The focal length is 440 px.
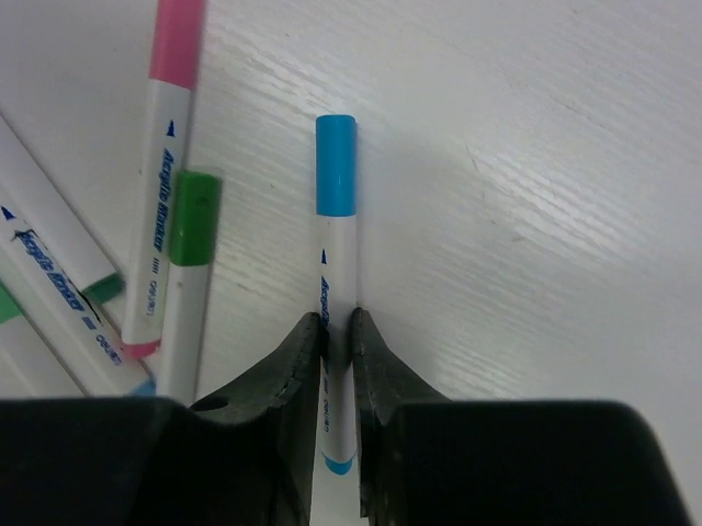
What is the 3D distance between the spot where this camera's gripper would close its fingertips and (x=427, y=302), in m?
0.032

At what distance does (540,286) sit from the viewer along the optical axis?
14.8cm

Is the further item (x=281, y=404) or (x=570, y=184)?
(x=570, y=184)

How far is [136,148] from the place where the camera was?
5.60 inches

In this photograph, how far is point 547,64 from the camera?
0.133 meters

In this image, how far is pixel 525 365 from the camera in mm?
154

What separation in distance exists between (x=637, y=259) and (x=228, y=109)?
14.5 cm

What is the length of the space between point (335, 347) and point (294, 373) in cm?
5.6

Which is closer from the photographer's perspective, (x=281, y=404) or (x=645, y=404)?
(x=281, y=404)

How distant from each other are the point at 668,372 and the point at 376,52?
0.490 ft

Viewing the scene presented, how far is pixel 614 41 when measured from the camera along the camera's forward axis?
0.430 ft

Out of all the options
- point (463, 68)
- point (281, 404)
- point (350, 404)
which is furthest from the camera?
point (350, 404)

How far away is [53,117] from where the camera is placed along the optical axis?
0.463 feet

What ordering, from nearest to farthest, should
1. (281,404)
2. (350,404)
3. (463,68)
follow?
(281,404) < (463,68) < (350,404)

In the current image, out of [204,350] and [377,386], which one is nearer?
[377,386]

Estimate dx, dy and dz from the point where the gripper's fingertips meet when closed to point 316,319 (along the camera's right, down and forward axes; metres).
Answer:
(-0.006, -0.003, -0.014)

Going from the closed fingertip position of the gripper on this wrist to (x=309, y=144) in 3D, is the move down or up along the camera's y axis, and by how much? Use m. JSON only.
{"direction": "up", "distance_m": 0.059}

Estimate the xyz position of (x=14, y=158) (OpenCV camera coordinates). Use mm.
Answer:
(-112, -36, 142)

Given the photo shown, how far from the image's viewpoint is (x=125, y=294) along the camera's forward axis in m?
0.153

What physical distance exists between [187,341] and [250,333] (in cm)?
2.3

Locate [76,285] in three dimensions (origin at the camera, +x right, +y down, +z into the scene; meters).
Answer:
(-0.094, 0.007, 0.146)

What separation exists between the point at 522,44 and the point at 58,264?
0.169 meters

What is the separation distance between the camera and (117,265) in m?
0.151

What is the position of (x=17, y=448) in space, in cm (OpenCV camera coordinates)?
(-2.6, 1.4, 3.3)

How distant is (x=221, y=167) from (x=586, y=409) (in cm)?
13.3

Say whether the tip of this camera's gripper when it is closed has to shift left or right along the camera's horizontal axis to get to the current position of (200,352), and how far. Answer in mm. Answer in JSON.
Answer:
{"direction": "left", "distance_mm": 50}

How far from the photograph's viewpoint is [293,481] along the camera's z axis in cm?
7.8
